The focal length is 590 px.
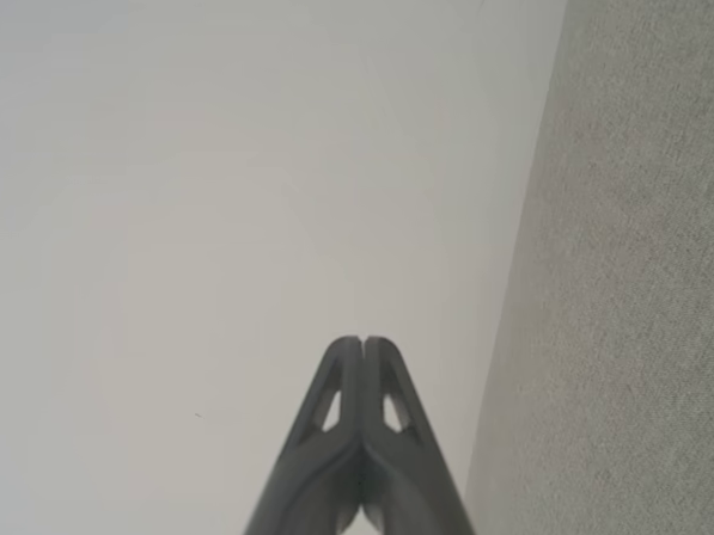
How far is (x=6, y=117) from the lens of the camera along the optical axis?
0.494 metres

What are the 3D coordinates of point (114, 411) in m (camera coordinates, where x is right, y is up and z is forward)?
(-0.256, -0.153, 0.627)

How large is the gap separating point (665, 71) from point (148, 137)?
418 mm

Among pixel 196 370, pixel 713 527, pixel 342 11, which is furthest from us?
pixel 196 370

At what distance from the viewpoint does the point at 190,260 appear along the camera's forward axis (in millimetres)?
561

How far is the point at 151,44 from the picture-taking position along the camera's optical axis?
1.576 feet

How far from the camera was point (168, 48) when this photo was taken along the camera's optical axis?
0.482 m

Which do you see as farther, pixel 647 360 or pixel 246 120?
pixel 246 120

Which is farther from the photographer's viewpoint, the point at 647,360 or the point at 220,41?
the point at 220,41

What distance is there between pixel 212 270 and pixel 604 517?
1.322 feet

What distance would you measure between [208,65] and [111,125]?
10.1cm

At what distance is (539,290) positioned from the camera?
363 millimetres

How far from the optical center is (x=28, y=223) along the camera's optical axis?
534 millimetres

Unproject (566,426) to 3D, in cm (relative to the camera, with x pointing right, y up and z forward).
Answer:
(11.2, -8.6, 31.9)

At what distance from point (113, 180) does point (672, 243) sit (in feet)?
1.510

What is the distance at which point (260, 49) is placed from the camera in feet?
1.601

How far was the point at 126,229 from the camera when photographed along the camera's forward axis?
54.7 centimetres

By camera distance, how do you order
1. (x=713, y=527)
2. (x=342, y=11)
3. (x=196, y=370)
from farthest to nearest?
(x=196, y=370) → (x=342, y=11) → (x=713, y=527)

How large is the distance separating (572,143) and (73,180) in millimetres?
422

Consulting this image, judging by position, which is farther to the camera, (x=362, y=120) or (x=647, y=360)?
(x=362, y=120)

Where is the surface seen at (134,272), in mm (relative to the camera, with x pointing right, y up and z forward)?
(-212, -6, 565)

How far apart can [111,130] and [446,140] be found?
29.3 cm

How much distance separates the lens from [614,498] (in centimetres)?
26.3
